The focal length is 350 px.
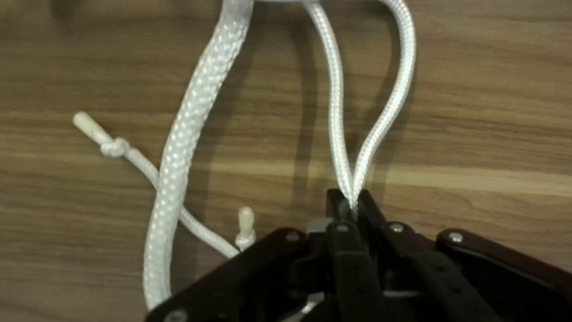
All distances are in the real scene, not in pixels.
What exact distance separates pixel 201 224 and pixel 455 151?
0.143m

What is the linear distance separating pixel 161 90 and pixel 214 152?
4.0 centimetres

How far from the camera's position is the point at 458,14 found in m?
0.170

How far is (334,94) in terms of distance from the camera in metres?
0.170

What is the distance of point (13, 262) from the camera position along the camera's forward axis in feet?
0.659

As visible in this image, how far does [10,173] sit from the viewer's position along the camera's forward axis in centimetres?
18.7

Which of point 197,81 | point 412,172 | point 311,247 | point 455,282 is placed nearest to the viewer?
point 455,282

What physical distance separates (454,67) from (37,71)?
0.670ft

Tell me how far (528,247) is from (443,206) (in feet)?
0.194

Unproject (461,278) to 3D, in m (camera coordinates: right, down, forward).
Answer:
(0.046, 0.031, 0.093)

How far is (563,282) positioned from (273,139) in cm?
12.8

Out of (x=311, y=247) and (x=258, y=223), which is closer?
(x=311, y=247)

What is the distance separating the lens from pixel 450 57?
175mm

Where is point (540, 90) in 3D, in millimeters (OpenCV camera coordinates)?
(129, -36, 180)

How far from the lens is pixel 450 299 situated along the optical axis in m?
0.084

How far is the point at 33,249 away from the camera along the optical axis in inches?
7.83

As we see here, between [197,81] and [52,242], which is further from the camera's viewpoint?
[52,242]

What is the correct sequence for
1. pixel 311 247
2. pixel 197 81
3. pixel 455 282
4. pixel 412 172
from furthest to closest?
pixel 412 172
pixel 197 81
pixel 311 247
pixel 455 282

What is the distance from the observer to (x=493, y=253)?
111 mm

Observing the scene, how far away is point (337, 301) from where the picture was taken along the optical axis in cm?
8.4

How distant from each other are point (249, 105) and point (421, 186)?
102 mm

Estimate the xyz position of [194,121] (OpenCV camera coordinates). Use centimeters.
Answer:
(-4.4, -1.9, 17.0)

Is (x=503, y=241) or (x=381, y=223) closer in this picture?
(x=381, y=223)
